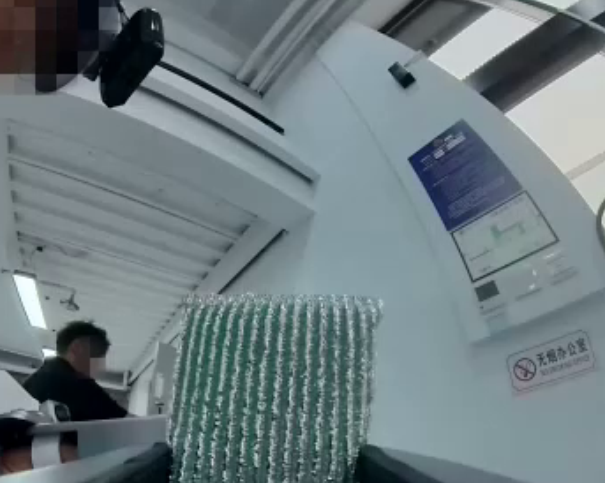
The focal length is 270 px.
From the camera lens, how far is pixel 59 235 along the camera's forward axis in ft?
5.636

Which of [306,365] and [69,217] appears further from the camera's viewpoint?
[69,217]

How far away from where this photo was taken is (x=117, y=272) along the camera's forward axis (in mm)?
2134

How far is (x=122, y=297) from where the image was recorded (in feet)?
7.806

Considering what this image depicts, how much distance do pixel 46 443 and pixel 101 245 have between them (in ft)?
7.909

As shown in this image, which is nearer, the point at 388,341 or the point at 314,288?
the point at 388,341

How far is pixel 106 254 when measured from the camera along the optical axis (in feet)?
6.490

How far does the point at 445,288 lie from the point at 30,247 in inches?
118.47

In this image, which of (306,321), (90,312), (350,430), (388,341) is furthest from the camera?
(90,312)

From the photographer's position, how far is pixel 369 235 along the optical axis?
1.290 metres

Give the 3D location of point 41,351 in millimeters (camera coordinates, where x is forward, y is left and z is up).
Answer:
(2473, 3700, -1337)

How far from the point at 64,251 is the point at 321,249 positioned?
7.199 feet

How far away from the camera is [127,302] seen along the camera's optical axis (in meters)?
2.450

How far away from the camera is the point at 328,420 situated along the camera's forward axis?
0.076 meters

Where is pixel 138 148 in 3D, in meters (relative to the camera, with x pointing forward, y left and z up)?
(1.235, 0.811, 0.517)

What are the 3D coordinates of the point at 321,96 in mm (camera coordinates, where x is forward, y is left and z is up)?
(2330, -188, 1274)

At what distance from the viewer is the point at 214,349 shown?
8.8 cm

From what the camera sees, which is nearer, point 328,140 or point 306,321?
point 306,321

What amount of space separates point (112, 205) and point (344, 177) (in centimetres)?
162.6

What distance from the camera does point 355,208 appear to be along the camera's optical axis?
4.732ft

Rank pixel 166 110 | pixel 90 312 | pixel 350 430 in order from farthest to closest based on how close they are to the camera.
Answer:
pixel 90 312
pixel 166 110
pixel 350 430

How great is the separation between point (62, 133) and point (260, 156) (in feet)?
3.617

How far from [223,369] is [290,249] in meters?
1.669
